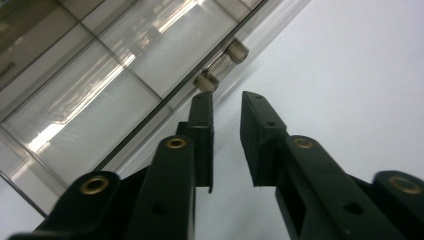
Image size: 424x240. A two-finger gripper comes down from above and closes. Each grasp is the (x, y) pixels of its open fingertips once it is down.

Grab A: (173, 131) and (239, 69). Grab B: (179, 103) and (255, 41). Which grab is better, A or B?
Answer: B

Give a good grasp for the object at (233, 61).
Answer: [[196, 49], [241, 92]]

